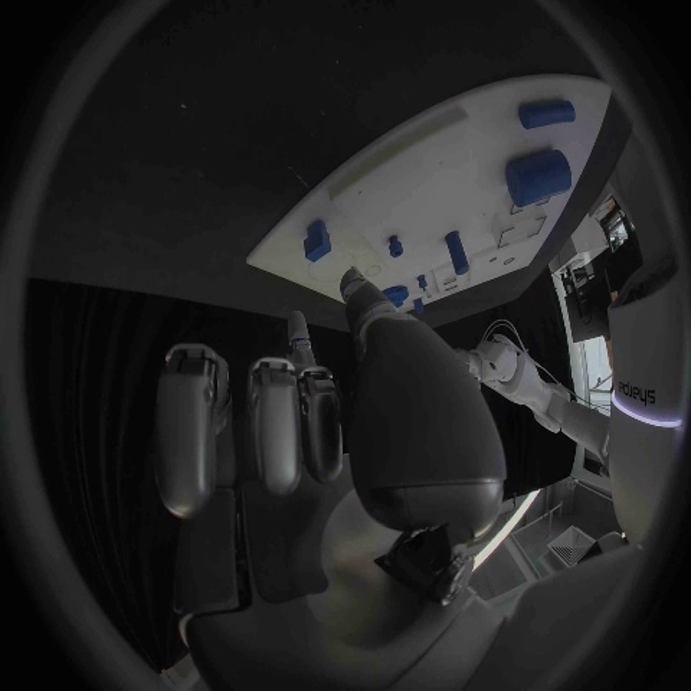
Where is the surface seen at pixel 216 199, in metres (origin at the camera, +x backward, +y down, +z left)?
(-0.117, -0.093, 0.099)

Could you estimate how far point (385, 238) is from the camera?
17.8 centimetres

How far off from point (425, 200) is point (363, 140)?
65 millimetres

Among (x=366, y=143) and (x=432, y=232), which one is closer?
(x=366, y=143)

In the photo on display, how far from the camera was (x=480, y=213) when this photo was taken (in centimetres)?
16.7

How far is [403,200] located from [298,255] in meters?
0.119

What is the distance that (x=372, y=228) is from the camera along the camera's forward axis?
6.35 inches

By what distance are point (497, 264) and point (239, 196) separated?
15.36 inches

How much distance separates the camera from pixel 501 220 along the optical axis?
0.163 metres

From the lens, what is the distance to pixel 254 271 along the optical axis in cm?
21.5

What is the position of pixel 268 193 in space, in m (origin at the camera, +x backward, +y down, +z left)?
(-0.129, -0.097, 0.058)

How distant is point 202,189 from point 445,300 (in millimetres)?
511

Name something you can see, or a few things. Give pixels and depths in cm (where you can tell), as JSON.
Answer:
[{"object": "thick cylinder", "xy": [537, 176]}, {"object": "board", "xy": [431, 174], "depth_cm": 11.1}]

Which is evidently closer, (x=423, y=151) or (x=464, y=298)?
(x=423, y=151)

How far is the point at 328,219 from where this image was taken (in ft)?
0.529

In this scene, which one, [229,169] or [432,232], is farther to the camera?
[432,232]

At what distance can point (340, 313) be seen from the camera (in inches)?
15.92

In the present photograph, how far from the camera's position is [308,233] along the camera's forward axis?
6.38 inches
